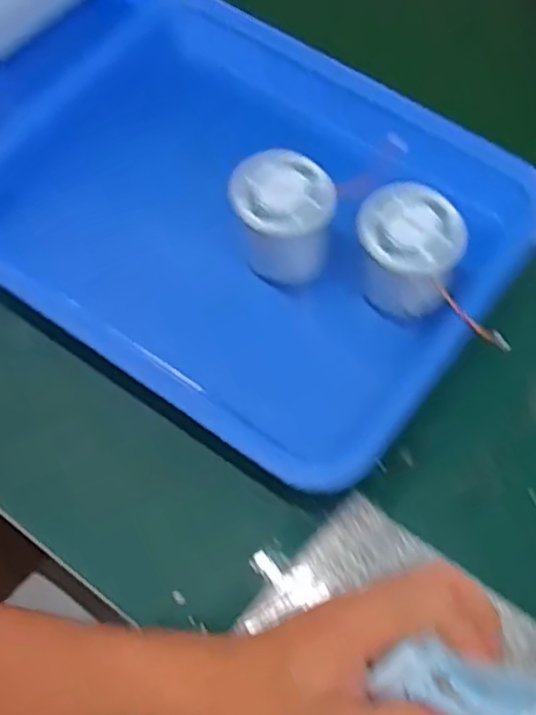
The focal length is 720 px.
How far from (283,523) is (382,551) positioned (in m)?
0.061

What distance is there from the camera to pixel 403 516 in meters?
0.419

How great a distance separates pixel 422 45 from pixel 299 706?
2.291 feet

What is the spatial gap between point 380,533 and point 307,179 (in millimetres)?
214

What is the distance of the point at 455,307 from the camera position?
430 millimetres

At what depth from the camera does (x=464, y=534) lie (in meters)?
0.422

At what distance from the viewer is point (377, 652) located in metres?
0.302

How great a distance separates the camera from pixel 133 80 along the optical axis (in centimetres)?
53.8

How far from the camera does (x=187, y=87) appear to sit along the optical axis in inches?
21.51

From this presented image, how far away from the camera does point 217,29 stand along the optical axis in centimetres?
53.8

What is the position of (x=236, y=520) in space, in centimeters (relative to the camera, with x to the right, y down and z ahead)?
(-1.7, 9.8, 41.7)

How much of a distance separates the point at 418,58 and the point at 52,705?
28.29 inches

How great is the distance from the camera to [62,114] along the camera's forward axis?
536 mm

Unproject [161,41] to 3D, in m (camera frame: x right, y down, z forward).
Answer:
(-0.069, -0.212, 0.546)

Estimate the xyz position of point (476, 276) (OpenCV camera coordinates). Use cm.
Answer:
(13.1, -4.7, 44.6)

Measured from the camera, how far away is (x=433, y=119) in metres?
0.503
